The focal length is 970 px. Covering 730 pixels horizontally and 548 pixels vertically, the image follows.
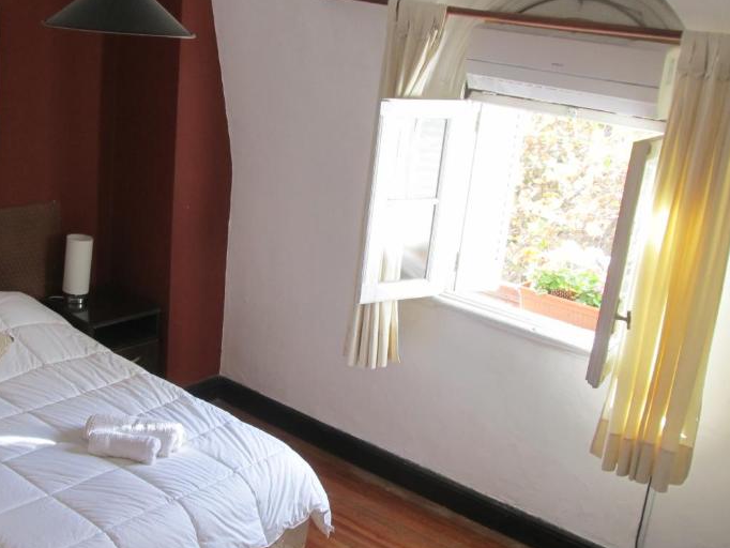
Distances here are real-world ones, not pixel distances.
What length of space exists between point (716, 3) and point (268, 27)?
79.4 inches

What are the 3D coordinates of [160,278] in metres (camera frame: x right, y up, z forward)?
(-1.03, -0.02, 4.85)

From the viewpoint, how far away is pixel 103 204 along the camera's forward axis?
16.3 ft

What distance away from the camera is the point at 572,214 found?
416 centimetres

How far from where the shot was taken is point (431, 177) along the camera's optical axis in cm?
411

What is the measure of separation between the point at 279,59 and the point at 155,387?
1.62 metres

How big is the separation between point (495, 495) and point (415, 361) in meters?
0.68

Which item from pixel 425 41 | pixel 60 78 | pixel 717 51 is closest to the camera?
pixel 717 51

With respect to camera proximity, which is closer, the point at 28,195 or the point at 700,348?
the point at 700,348

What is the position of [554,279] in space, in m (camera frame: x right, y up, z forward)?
(0.82, -0.03, 4.28)

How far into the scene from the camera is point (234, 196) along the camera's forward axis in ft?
16.3

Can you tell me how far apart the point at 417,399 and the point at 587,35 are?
1745 millimetres

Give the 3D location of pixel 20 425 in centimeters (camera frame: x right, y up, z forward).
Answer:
(-127, -56, 351)

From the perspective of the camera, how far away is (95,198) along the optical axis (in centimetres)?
492

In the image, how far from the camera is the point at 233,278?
5080mm

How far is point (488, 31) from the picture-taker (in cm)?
391

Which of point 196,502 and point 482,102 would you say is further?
point 482,102

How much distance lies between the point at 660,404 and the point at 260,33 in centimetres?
243

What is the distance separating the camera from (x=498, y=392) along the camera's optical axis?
13.7ft

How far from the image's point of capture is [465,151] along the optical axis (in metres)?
4.19

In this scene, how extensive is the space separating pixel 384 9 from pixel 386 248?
999 millimetres

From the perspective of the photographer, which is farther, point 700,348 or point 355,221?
point 355,221

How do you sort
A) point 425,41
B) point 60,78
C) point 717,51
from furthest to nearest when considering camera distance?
point 60,78
point 425,41
point 717,51
